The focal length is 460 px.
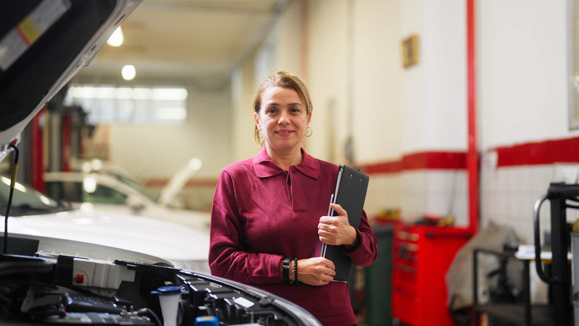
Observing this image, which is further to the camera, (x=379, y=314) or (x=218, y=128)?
(x=218, y=128)

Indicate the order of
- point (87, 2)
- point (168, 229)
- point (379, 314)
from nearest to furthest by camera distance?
point (87, 2) < point (168, 229) < point (379, 314)

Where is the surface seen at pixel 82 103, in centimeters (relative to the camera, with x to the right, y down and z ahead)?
(-586, -169, 1293)

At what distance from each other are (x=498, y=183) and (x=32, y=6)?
11.0ft

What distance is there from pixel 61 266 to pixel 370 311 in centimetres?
318

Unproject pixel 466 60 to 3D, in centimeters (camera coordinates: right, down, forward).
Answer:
(152, -88, 392)

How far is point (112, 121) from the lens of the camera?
532 inches

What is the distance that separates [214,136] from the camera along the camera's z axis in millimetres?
14039

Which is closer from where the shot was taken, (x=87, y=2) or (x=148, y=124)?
(x=87, y=2)

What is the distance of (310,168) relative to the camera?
143 cm

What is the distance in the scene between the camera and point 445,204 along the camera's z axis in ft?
12.9

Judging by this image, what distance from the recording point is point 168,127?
1373 centimetres

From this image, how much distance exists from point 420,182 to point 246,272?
3032 millimetres

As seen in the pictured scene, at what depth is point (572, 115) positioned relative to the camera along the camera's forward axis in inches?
108

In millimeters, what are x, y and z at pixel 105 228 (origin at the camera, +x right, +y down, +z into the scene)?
(-1179, 420, 2932)

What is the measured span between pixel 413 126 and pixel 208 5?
5.02 metres

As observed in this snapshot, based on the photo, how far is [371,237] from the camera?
4.65 feet

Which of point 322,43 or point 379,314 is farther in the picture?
point 322,43

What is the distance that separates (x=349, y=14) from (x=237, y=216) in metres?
4.99

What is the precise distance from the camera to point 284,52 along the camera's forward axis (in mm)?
7875

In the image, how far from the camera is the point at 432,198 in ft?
12.9

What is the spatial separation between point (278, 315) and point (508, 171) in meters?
2.82

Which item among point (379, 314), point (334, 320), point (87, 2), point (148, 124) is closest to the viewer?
point (87, 2)
